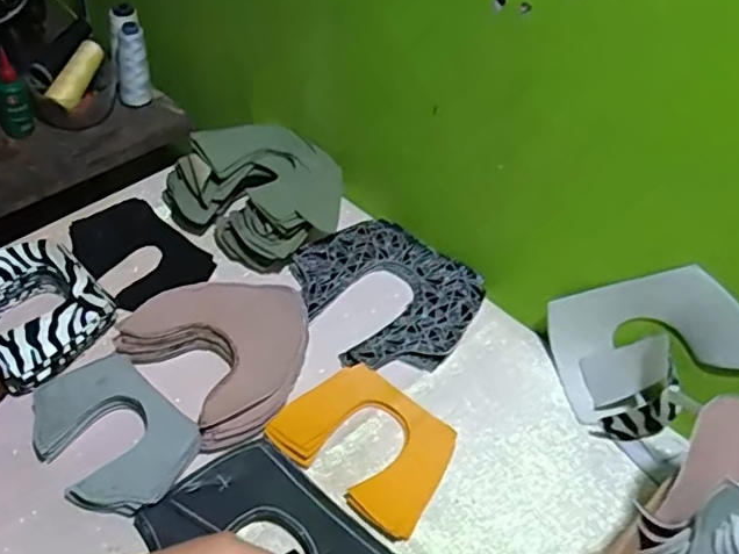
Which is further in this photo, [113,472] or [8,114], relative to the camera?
[8,114]

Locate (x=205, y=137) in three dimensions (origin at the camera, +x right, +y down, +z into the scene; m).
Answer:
(-0.192, -0.163, 0.763)

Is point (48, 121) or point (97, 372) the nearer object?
point (97, 372)

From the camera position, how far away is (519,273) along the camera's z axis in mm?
849

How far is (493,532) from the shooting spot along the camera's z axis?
0.595m

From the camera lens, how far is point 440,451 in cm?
62.8

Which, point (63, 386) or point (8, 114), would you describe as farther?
point (8, 114)

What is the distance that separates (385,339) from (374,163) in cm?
20.0

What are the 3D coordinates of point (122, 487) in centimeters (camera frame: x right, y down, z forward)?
(-20.7, 17.9, 52.5)

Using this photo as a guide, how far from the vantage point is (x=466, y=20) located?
659 millimetres

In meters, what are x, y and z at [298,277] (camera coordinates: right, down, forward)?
(-0.081, 0.000, 0.738)

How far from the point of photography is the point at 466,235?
801 mm

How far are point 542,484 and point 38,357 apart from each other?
47.5 cm

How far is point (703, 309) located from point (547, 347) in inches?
5.85

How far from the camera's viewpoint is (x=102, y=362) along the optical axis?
0.607 metres

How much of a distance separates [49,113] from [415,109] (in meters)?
0.489

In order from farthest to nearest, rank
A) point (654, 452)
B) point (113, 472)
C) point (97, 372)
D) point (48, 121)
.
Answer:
point (48, 121)
point (654, 452)
point (97, 372)
point (113, 472)

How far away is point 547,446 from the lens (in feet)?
2.189

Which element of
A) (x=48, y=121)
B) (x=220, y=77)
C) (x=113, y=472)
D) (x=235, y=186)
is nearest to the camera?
(x=113, y=472)

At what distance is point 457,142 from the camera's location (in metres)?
0.736

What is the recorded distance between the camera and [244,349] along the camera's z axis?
0.641 metres

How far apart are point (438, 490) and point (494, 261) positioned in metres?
0.314

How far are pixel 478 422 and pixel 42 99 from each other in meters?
0.668
